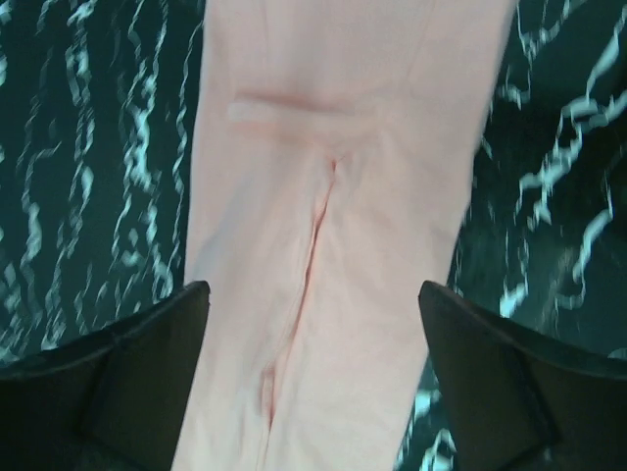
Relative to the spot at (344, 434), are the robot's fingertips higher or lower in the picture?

higher

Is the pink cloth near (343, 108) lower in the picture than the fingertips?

no

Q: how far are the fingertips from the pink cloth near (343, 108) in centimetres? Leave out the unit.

16.9

